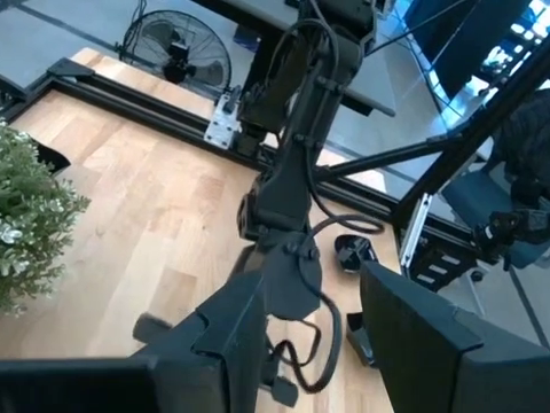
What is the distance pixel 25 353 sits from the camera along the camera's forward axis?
37.9 cm

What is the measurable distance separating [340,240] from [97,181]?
1.358ft

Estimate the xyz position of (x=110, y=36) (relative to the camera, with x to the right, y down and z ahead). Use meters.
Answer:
(-1.055, -1.092, 2.372)

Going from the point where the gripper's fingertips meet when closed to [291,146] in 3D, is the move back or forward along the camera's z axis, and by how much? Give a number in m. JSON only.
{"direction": "forward", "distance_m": 0.282}

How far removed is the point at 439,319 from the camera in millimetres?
69

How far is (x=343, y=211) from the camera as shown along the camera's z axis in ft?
2.49

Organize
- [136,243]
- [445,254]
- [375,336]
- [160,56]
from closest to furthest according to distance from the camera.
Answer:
[375,336], [136,243], [445,254], [160,56]

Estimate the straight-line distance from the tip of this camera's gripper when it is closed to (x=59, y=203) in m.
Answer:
0.28

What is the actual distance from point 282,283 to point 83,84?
585 mm

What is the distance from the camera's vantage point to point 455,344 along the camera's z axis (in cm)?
6.0

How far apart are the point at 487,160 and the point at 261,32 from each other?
147.9 centimetres

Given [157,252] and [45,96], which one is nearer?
[157,252]

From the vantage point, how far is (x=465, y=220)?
5.490 feet

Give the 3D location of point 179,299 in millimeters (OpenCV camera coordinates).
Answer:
(-126, 123, 488)

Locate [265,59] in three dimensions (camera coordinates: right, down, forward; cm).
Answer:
(-2.7, -40.0, 100.9)

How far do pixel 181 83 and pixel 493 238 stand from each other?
1.56m

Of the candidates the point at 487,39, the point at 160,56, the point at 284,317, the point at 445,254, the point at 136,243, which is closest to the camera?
the point at 284,317

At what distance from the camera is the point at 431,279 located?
0.89 meters

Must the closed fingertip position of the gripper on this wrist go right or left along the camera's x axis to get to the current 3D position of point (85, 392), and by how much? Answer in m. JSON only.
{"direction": "left", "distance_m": 0.029}

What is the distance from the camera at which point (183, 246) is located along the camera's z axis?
0.55 meters

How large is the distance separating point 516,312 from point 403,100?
233.2 centimetres

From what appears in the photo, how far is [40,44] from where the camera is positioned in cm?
203.5

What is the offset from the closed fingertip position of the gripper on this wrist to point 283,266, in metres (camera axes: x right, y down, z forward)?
(-0.003, 0.032, 0.213)

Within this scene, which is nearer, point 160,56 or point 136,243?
point 136,243

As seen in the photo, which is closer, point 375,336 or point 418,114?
point 375,336

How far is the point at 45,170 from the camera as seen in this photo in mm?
319

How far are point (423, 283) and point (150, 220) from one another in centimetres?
66.9
